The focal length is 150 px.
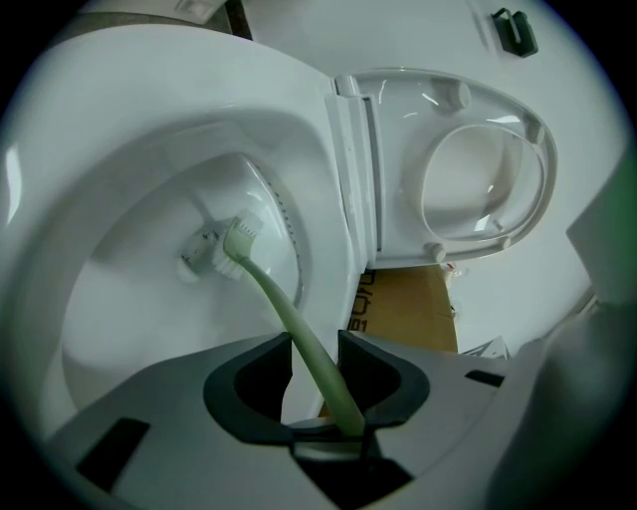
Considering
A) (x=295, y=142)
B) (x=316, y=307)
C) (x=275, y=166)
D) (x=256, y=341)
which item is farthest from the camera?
(x=316, y=307)

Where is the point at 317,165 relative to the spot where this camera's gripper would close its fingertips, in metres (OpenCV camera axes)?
(-0.012, -0.171, 0.067)

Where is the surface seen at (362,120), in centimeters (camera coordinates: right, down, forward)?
(6.2, -20.0, 17.1)

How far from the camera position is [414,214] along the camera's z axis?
26.3cm

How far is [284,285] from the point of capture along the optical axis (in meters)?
0.318

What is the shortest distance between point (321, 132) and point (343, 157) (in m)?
0.049

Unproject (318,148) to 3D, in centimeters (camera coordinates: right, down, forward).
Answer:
(-0.3, -12.6, 15.3)

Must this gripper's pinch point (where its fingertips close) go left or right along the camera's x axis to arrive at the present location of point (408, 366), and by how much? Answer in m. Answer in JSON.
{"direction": "right", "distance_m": 0.031}

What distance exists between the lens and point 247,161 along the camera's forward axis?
0.577 ft

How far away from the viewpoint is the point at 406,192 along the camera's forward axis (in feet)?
0.792

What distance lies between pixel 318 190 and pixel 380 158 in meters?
0.127

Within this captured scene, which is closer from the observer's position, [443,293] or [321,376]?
[321,376]

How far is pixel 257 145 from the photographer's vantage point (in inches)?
5.29

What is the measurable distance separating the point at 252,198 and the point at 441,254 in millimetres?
420

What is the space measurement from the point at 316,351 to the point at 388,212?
287 mm

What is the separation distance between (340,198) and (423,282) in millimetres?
316

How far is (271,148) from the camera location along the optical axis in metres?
0.146

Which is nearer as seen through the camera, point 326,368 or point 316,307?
point 326,368

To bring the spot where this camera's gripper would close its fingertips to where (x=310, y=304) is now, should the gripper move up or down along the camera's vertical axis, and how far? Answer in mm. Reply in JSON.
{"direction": "down", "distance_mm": 37}

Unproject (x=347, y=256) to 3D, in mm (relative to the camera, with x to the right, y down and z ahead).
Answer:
(51, 0, 274)

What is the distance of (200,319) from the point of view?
0.241m

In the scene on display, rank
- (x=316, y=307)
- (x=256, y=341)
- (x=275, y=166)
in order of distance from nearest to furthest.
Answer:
1. (x=256, y=341)
2. (x=275, y=166)
3. (x=316, y=307)

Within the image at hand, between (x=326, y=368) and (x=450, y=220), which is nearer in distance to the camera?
(x=326, y=368)

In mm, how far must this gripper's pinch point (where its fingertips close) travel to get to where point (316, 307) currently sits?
166

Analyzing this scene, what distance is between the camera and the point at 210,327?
0.818 feet

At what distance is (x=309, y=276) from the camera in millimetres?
307

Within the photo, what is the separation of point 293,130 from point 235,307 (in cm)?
32.1
